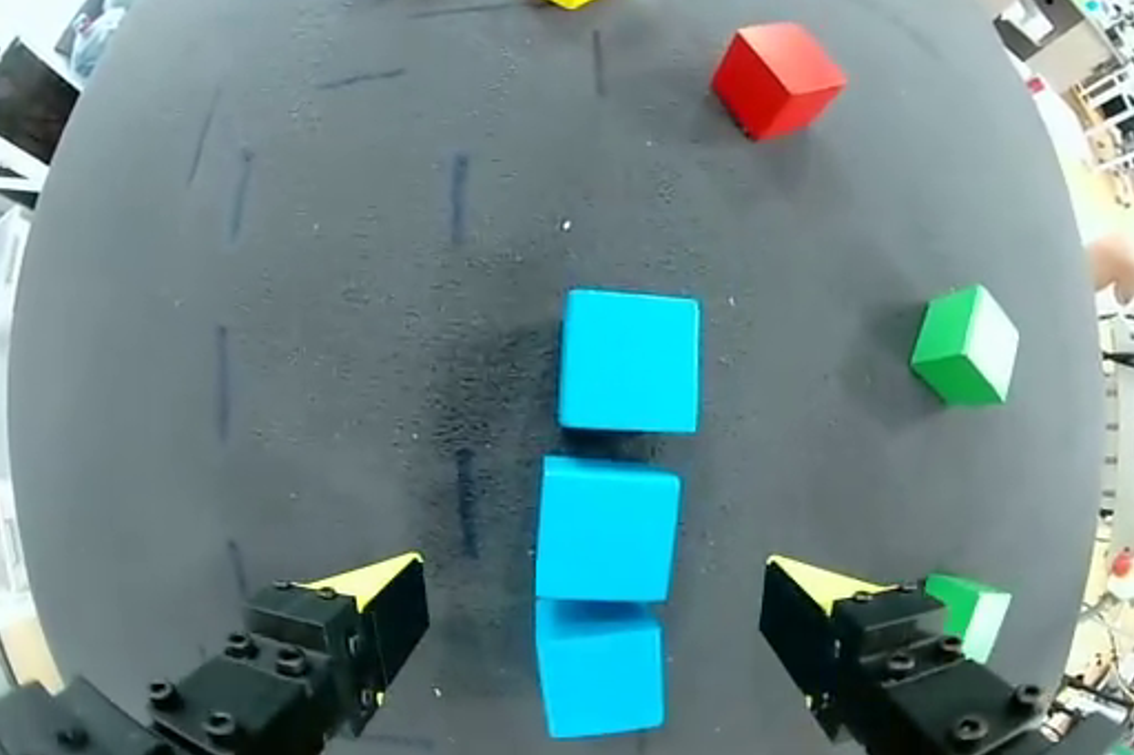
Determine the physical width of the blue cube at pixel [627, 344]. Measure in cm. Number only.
3.0
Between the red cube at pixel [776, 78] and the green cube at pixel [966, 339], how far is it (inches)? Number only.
4.0
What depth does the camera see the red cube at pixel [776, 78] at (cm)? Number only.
11.0
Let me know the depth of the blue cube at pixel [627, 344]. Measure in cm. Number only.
10.0
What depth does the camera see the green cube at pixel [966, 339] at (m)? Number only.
0.114
